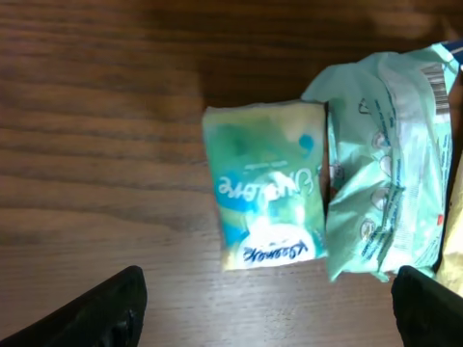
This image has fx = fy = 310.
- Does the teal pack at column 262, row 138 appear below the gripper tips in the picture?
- No.
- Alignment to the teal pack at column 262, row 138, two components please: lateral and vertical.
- The move is 1 millimetre to the left and 30 millimetres up.
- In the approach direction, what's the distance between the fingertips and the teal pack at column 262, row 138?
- Roughly 48 millimetres.
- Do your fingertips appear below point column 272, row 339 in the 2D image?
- No.
